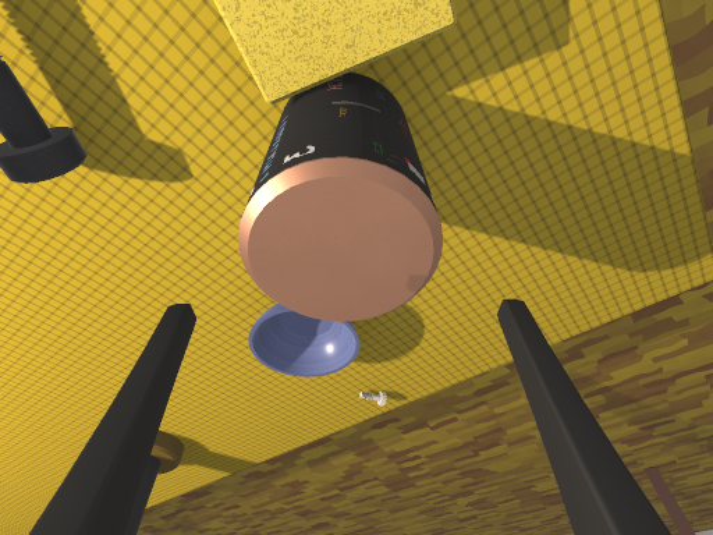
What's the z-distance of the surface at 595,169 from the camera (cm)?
23.3 cm

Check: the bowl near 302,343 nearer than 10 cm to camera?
No

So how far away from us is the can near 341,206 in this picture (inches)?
4.7 in

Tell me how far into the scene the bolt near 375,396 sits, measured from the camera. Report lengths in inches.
15.2 in

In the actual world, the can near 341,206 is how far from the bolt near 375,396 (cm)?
30.8 cm

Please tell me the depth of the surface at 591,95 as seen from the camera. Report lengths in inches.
8.0 in

